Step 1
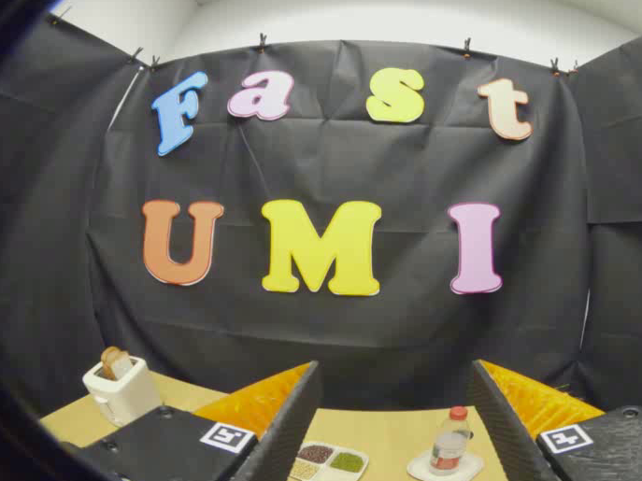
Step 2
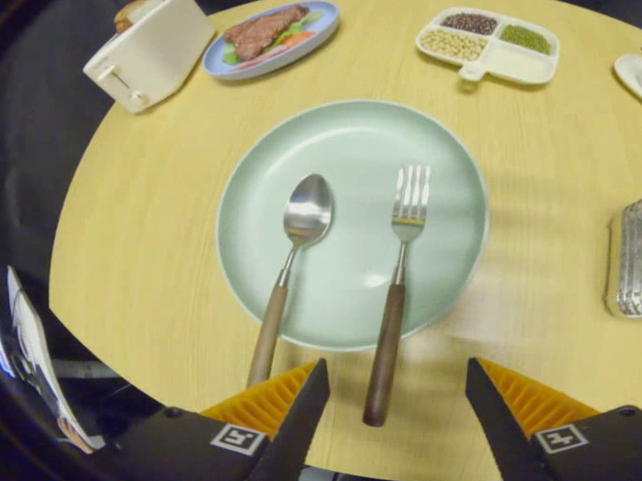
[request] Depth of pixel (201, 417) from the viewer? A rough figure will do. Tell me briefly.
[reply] Close to 8 centimetres.
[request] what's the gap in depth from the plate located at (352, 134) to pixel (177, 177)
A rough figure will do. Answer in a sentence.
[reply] Pixel (177, 177) sits 7 centimetres further back.
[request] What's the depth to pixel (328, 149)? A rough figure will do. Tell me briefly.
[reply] Around 24 centimetres.
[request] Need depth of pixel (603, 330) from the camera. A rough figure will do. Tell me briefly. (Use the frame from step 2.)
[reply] 14 centimetres or so.
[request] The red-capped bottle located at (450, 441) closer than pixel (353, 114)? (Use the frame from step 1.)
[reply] yep
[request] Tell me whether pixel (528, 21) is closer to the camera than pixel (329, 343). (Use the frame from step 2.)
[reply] nope
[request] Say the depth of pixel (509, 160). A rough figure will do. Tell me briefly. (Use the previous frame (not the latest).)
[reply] About 79 centimetres from the camera.
